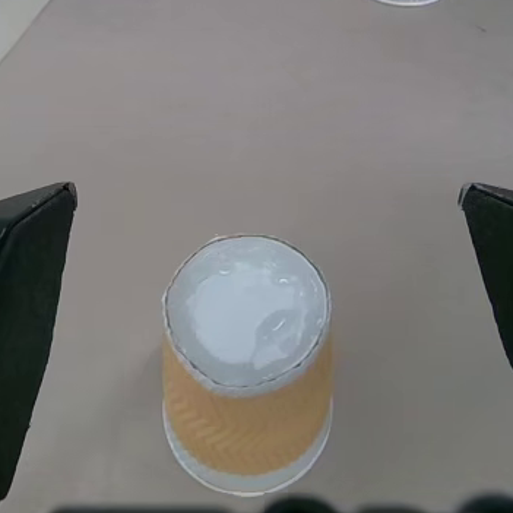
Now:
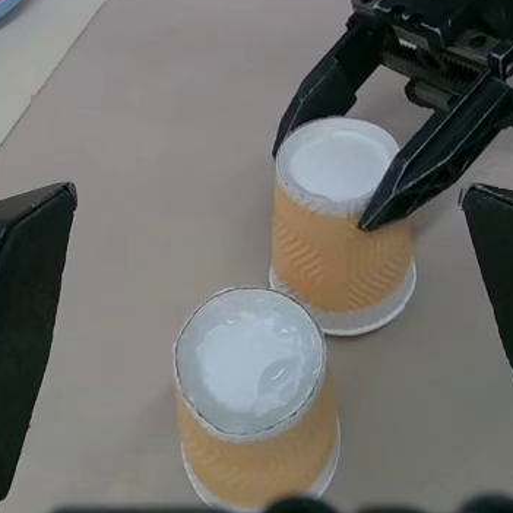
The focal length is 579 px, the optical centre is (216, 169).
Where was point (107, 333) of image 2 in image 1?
[81, 299]
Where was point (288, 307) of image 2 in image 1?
[288, 256]
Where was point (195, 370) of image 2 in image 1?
[186, 322]
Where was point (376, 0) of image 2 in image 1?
moved
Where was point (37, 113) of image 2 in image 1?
[6, 73]
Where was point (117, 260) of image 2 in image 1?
[92, 224]
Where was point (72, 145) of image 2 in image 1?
[44, 106]
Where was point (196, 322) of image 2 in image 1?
[187, 271]
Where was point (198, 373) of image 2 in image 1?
[190, 325]
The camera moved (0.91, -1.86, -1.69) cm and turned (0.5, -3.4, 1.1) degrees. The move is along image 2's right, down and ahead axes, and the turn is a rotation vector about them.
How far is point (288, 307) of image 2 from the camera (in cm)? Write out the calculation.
In image 1: (288, 256)
Lens distortion: small
Corrected for the turn = (288, 256) rotated by (-0.5, 3.4, -1.1) degrees = (325, 260)
Parallax in y = 260 − 307 = -47 px
Pixels from centre = 260 − 169 = 91 px
Depth = (focal length × move down − pixels from centre × move ahead) / parallax = (579 × (-1.86) − 91 × (-1.69)) / (-47) = (-1076.94 − (-153.79)) / (-47) = -923.15 / (-47) = 19.6 cm
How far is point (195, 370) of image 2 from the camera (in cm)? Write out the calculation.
In image 1: (186, 322)
Lens distortion: small
Corrected for the turn = (186, 322) rotated by (-0.5, 3.4, -1.1) degrees = (223, 327)
Parallax in y = 327 − 370 = -43 px
Pixels from centre = 327 − 169 = 158 px
Depth = (focal length × move down − pixels from centre × move ahead) / parallax = (579 × (-1.86) − 158 × (-1.69)) / (-43) = (-1076.94 − (-267.02)) / (-43) = -809.92 / (-43) = 18.8 cm
